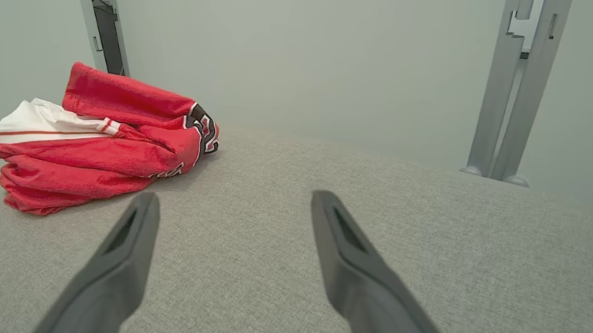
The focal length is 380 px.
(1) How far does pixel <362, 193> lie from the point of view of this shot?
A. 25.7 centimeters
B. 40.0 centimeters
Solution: B
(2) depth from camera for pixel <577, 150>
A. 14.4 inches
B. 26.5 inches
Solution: B
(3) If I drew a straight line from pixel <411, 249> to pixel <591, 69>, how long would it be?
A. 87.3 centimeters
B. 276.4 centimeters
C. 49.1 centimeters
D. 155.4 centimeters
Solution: C
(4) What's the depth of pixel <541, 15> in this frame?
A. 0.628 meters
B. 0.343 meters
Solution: A
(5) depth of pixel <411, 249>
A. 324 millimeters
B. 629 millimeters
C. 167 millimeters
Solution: A
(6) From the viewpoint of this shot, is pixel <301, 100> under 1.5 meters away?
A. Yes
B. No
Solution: A
